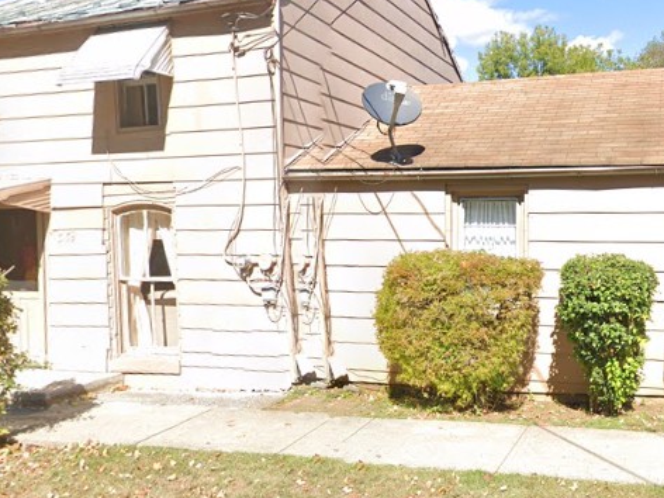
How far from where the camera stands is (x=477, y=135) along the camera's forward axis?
8.97 metres

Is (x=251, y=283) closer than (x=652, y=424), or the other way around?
(x=652, y=424)

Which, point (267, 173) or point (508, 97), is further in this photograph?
point (508, 97)

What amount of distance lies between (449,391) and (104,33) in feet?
19.8

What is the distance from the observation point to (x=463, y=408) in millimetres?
7671

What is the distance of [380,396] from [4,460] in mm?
4116

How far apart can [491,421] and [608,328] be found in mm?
1430

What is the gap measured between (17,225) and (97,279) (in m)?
1.72

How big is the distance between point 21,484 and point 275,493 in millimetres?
2199

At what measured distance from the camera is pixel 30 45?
925 cm

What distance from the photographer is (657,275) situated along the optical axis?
760 centimetres

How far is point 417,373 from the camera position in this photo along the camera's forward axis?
7.34 metres

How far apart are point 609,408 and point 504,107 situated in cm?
426

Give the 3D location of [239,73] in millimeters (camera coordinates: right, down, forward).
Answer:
(-1103, -2098, 8392)

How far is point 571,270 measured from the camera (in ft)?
23.6

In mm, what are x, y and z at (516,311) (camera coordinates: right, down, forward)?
(1810, 608, 7243)

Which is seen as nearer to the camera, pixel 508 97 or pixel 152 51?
pixel 152 51

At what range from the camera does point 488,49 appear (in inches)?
1285

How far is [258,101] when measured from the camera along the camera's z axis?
27.5ft

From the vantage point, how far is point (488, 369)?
7.08 meters

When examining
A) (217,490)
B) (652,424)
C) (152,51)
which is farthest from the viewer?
(152,51)

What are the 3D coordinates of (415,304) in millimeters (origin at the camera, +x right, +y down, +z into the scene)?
(826, 548, 7251)

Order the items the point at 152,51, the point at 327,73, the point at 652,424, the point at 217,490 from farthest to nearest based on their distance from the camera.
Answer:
1. the point at 327,73
2. the point at 152,51
3. the point at 652,424
4. the point at 217,490
